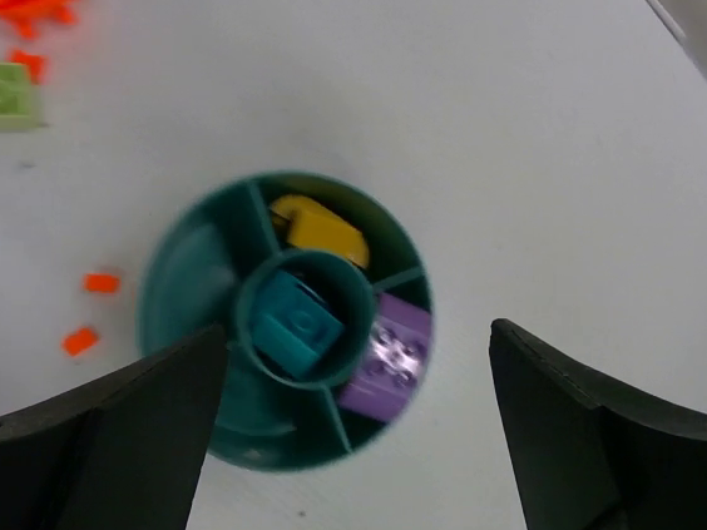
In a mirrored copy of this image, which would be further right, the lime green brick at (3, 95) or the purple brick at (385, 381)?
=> The lime green brick
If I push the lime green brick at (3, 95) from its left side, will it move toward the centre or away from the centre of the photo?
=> Toward the centre
